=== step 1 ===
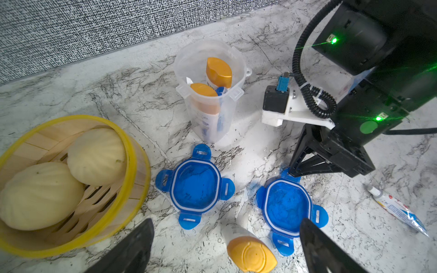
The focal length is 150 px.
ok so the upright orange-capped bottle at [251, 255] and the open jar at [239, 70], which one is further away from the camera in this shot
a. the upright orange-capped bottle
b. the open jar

b

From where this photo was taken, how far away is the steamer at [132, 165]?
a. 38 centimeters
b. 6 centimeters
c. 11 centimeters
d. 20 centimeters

d

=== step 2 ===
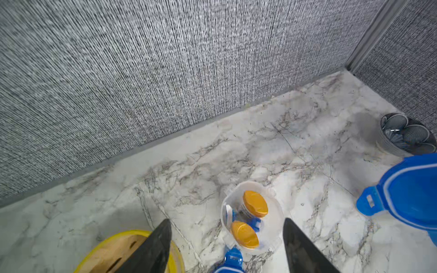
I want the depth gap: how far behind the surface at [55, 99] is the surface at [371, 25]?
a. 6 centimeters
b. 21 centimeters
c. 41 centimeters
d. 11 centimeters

b

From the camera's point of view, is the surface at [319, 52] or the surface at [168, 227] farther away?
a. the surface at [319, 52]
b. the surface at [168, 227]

a

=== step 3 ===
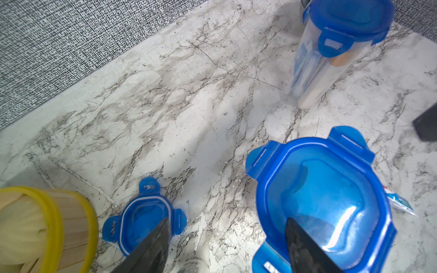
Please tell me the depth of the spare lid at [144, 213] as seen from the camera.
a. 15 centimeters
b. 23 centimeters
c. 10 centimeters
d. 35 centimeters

b

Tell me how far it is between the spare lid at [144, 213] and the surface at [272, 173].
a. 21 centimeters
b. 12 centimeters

a

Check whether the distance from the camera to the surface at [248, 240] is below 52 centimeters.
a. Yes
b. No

a

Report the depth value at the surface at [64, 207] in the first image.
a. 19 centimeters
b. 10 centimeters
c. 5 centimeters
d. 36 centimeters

a

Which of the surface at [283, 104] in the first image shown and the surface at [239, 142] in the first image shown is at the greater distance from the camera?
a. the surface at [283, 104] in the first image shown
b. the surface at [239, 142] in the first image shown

b

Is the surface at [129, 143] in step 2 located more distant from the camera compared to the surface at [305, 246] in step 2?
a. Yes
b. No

a

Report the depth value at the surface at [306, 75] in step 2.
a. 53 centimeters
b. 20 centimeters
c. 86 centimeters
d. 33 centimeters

a

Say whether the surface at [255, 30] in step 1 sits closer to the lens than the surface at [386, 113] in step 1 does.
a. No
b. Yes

a

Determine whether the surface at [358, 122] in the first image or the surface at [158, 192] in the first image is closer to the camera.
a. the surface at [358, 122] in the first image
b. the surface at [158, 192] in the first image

a

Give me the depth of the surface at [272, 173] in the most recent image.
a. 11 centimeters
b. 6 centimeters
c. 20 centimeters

a

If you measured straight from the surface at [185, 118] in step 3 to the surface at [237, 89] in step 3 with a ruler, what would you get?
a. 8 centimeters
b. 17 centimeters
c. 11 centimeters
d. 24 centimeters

c

